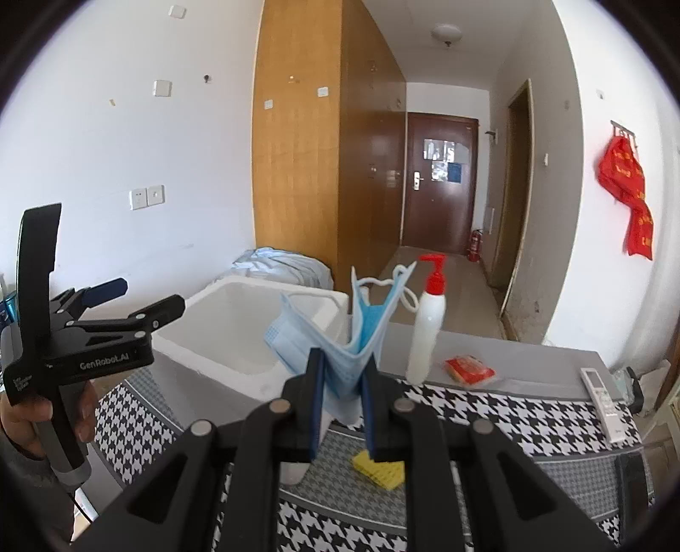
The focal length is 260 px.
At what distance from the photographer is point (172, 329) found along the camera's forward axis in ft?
0.77

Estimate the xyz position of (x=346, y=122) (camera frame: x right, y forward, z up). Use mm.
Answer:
(30, 1232, 920)

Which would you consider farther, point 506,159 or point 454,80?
point 454,80

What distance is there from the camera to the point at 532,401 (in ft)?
1.00

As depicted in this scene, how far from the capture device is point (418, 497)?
40mm

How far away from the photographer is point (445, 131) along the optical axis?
2.88 m

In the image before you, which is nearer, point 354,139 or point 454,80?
point 354,139

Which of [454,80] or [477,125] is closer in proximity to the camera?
[454,80]

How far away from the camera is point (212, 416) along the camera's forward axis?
0.19 m

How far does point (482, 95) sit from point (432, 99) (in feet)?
2.46

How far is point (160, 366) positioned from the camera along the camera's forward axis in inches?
7.60

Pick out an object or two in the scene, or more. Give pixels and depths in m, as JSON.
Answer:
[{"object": "checked table cloth", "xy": [489, 408], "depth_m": 0.311}, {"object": "pump bottle", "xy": [427, 327], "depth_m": 0.328}]

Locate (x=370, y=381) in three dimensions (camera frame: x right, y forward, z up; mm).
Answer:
(11, 91, -34)

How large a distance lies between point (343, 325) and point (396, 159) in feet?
9.49

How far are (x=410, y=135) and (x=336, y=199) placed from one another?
2.61 m

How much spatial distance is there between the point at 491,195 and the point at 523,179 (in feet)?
2.57

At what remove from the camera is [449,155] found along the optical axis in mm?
3004

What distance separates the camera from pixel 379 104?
1731 millimetres
